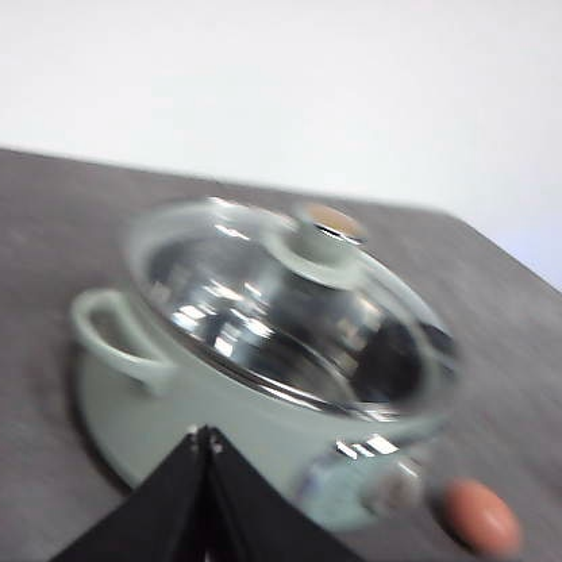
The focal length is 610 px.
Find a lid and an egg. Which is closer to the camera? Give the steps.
Lid: at (231, 307), depth ~ 50.6 cm
Egg: at (481, 519), depth ~ 45.8 cm
Compare the depths: 45.8 < 50.6
Closer: egg
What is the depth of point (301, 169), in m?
1.034
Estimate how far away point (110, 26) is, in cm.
75.2
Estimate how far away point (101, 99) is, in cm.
80.7
